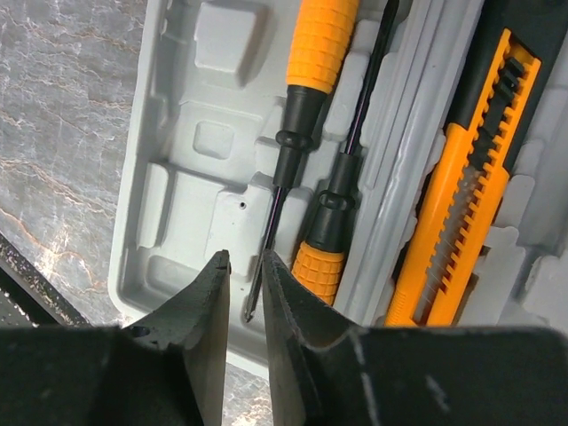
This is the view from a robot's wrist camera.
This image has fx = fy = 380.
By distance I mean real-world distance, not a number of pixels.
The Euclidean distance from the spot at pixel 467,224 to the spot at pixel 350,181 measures 0.05 meters.
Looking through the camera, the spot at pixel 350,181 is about 0.16 meters away.
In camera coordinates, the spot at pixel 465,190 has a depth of 0.15 meters.
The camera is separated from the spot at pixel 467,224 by 0.15 meters.
